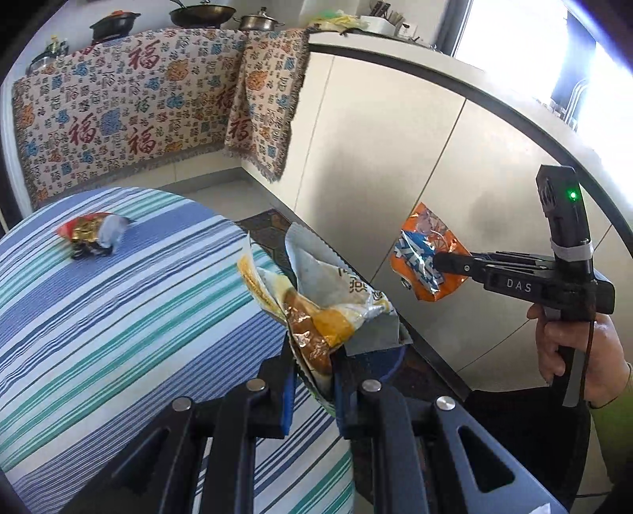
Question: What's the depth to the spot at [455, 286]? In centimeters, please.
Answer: 20.5 centimeters

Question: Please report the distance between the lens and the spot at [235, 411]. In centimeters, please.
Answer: 6.2 centimeters

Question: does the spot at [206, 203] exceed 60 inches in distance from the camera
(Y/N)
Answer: N

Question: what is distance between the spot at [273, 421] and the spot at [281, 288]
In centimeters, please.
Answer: 5.8 centimeters

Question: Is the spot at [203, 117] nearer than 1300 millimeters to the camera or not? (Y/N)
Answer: Y

